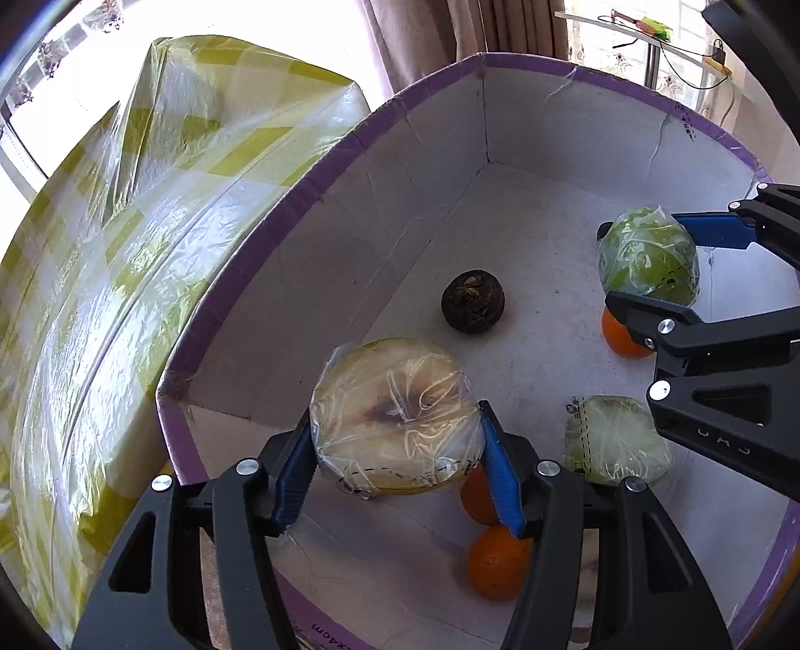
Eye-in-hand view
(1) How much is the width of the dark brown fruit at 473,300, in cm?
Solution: 4.1 cm
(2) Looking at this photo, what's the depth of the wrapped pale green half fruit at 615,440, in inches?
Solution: 4.3 in
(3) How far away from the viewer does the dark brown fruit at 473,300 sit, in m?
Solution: 0.177 m
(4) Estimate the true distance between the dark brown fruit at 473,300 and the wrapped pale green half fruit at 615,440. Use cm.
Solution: 11.1 cm
